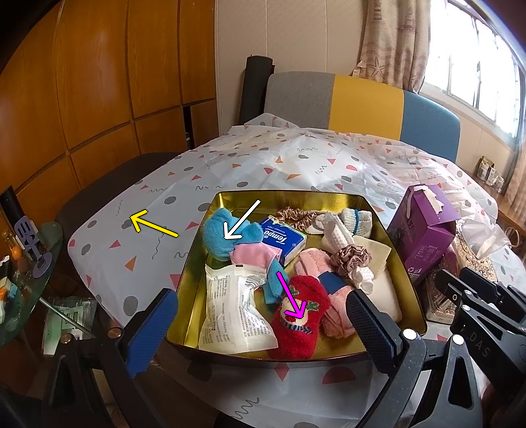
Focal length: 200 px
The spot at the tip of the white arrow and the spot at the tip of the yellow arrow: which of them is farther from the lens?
The spot at the tip of the yellow arrow.

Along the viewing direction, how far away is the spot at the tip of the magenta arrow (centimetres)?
19.5 cm.

